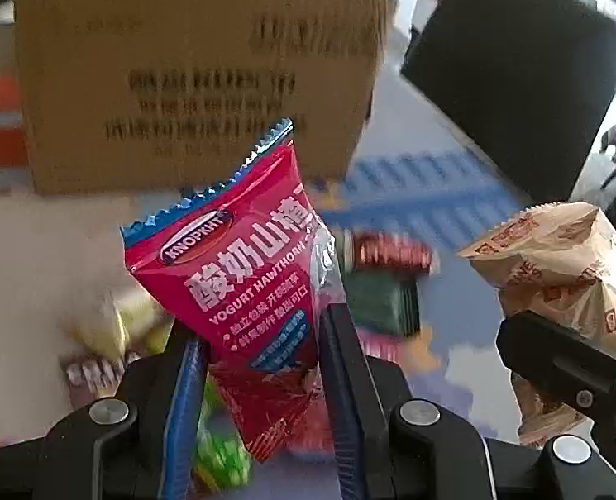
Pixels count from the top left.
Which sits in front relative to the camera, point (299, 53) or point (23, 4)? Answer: Point (23, 4).
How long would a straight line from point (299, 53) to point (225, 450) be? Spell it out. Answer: Two hundred twenty-four millimetres.
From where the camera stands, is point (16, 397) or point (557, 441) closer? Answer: Point (557, 441).
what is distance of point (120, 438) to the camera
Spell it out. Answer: Seventy-four millimetres.
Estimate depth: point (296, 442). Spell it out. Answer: Two hundred nineteen millimetres.
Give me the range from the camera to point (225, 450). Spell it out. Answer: Two hundred one millimetres.
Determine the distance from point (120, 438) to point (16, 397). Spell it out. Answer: One hundred eighty-one millimetres.
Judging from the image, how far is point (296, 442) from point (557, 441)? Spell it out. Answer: One hundred sixty-three millimetres.
